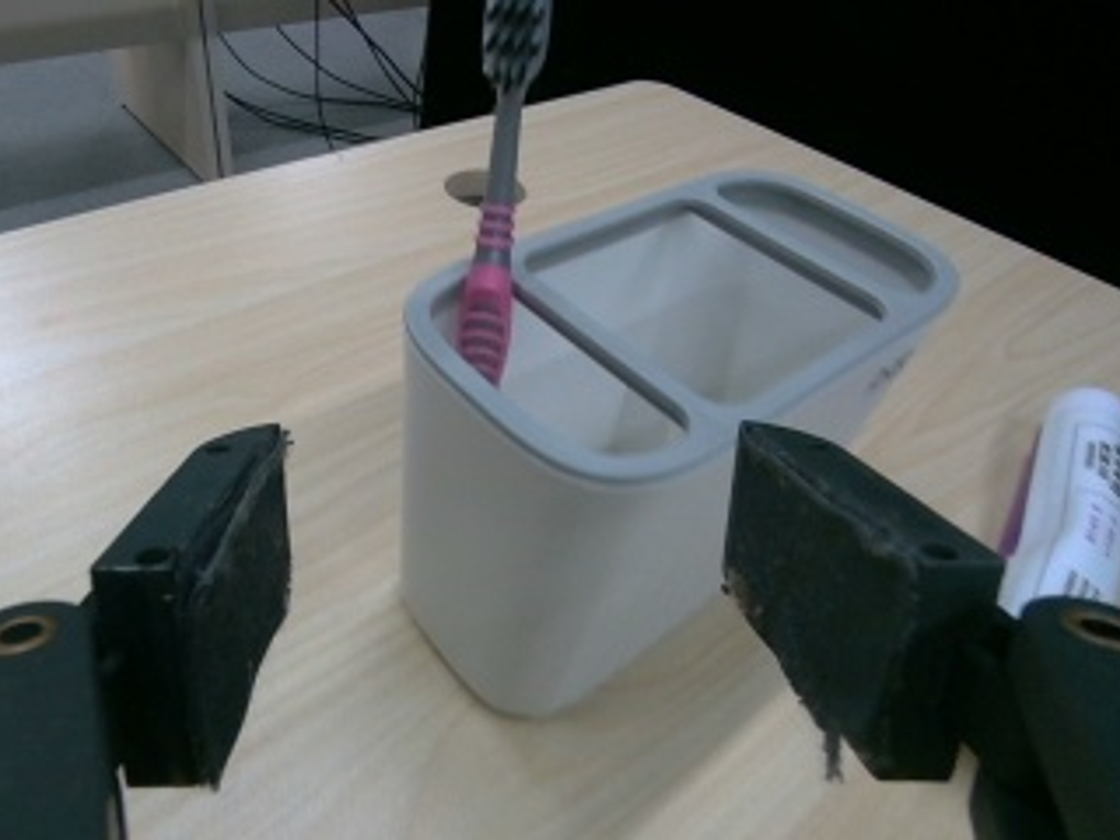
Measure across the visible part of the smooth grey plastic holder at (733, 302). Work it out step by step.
Actual span: about 17.8 cm
Opposite edges: (416, 619), (790, 179)
Span in the image = sqrt((790 - 416)^2 + (619 - 179)^2) = 577 px
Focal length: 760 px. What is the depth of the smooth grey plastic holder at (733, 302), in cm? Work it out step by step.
Depth = focal length * actual span / span in the image = 760 * 17.8 / 577 = 23.4 cm
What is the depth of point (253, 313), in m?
0.350
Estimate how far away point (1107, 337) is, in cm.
40.2
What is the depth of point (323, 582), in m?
0.249
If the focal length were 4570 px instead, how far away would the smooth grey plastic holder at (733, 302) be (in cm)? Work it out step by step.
Depth = focal length * actual span / span in the image = 4570 * 17.8 / 577 = 141.0 cm
